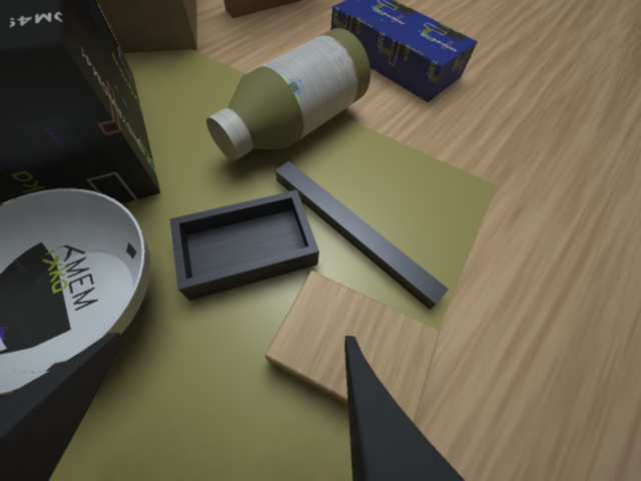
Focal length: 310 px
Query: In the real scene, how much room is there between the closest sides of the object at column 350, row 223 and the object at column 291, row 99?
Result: Approx. 0.4 inches.
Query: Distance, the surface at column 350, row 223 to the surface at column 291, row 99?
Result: Approx. 3.4 inches.
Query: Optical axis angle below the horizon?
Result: Approx. 61 deg.
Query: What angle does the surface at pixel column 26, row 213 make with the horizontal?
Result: Approx. 73 deg.
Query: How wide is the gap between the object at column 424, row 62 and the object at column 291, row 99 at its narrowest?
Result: Approx. 2.2 inches.
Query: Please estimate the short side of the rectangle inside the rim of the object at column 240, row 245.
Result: Approx. 1.4 inches.
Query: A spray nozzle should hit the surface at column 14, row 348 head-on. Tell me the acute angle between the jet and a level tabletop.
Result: Approx. 47 deg.
